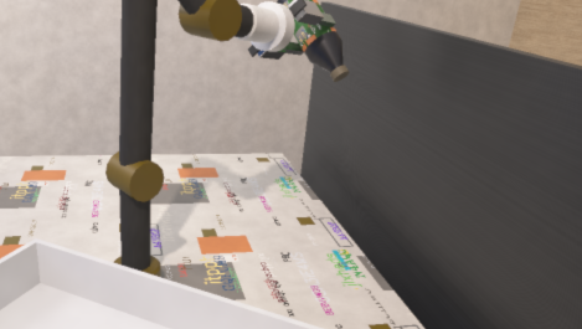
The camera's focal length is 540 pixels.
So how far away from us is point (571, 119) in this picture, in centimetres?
65.3 centimetres.
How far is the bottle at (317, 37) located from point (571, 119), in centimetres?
43.2 centimetres.
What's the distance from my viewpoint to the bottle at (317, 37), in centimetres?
94.9 centimetres.
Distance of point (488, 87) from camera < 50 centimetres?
No.
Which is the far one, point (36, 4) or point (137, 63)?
Point (36, 4).
